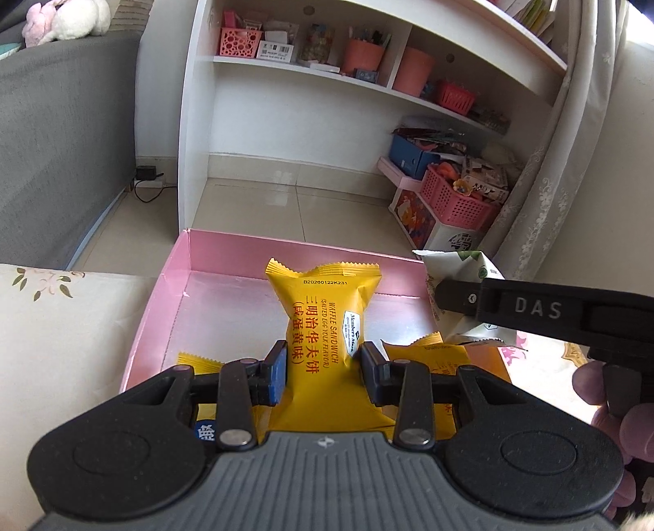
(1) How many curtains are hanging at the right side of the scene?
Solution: There is one curtain hanging at the right side.
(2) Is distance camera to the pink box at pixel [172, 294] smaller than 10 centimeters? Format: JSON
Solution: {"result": false}
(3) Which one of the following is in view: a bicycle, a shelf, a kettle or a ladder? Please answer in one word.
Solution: Shelf
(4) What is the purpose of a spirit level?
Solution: A spirit level is used to check whether a surface is perfectly horizontal or vertical.
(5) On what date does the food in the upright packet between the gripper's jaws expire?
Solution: The expiry date cannot be determined from this photo.
